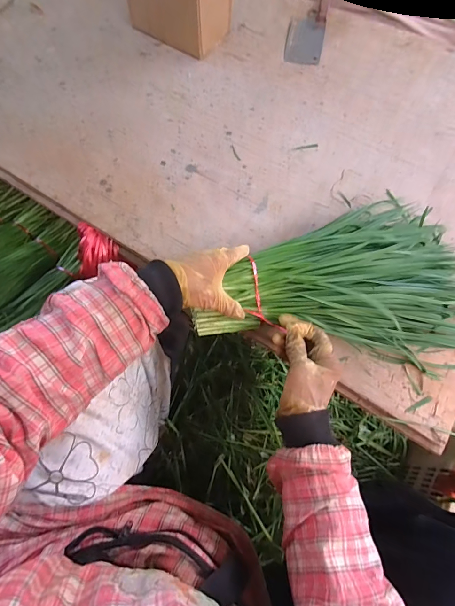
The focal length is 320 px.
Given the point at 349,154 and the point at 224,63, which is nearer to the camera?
the point at 349,154

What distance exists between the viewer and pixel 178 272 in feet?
1.21

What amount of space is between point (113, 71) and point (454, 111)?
2.485ft

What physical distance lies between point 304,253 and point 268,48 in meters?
0.64

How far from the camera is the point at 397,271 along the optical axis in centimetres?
46.1

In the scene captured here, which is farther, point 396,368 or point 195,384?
point 195,384

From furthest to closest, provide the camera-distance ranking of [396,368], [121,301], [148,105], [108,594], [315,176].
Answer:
[148,105] → [315,176] → [396,368] → [121,301] → [108,594]

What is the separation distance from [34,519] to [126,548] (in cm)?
11.7

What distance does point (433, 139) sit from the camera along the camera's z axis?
663 millimetres

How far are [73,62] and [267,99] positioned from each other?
0.46 metres

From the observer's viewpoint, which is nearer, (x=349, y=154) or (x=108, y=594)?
(x=108, y=594)

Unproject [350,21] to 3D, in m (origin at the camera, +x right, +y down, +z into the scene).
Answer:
(0.315, -0.721, 0.833)

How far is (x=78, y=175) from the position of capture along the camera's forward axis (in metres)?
0.61

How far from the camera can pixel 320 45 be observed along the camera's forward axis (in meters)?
0.79

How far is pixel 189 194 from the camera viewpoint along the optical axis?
1.954 feet

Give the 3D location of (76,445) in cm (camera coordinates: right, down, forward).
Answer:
(-18.1, 17.1, 39.1)

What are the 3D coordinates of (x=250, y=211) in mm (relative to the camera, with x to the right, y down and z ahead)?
(41, -166, 585)

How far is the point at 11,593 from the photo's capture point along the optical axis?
203mm

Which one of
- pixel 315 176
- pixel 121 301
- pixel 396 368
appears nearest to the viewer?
pixel 121 301

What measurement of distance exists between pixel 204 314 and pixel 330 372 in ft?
0.57

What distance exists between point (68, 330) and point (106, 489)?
0.22 m

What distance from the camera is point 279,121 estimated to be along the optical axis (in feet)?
2.25

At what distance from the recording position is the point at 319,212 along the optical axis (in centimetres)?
58.9
